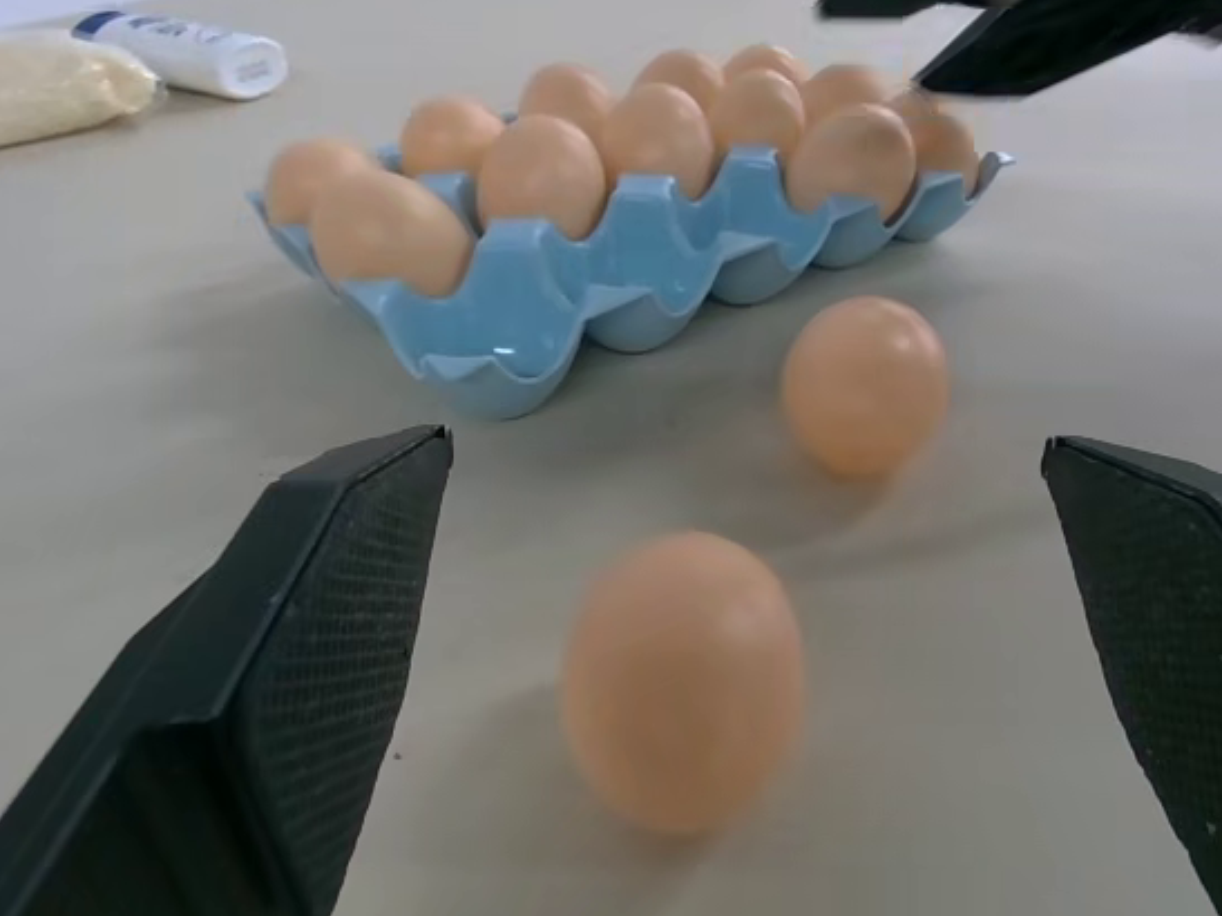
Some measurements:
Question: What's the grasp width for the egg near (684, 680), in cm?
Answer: 3.8 centimetres.

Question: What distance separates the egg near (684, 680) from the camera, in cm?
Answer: 12.9 centimetres.

